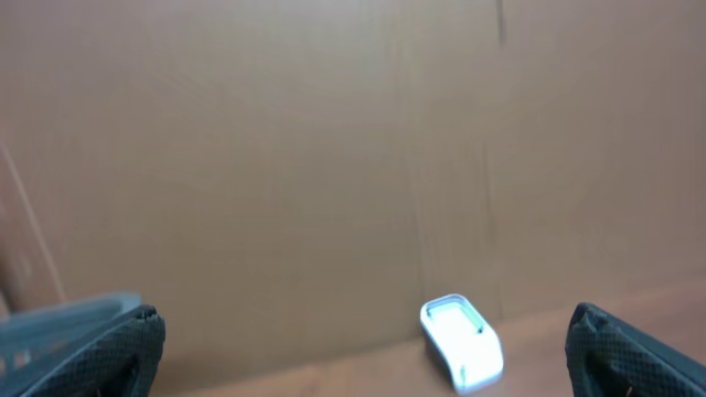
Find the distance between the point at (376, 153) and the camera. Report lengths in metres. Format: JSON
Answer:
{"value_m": 0.61}
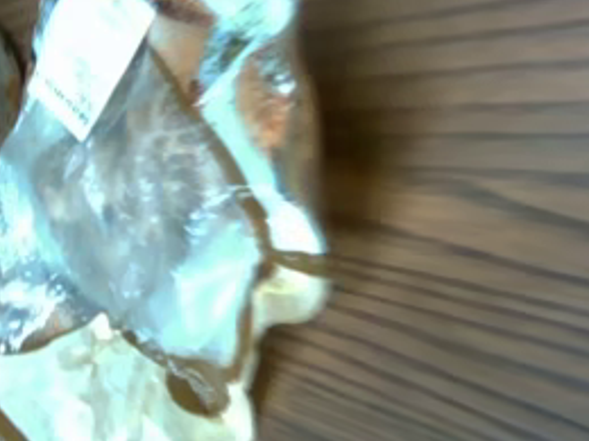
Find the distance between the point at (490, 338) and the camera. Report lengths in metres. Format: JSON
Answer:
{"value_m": 0.17}
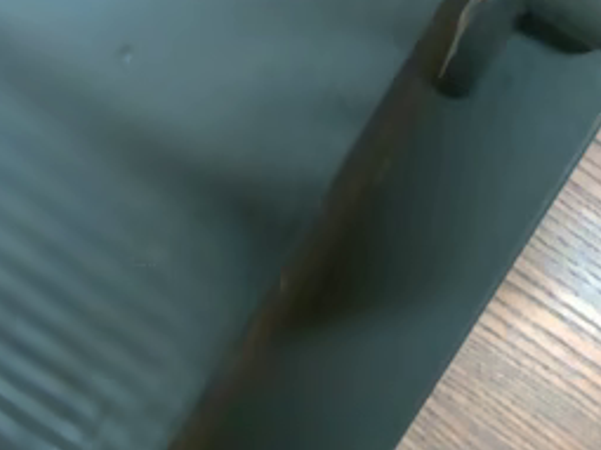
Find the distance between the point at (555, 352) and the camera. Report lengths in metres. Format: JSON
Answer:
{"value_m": 0.32}
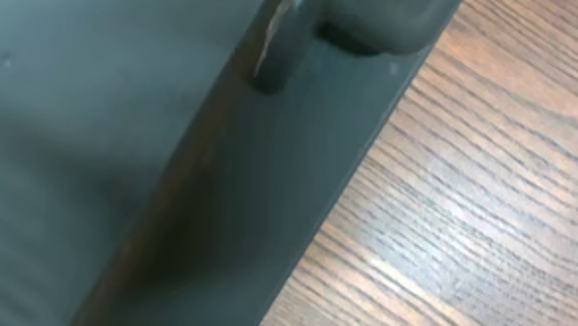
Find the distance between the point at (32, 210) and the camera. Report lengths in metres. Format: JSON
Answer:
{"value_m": 0.32}
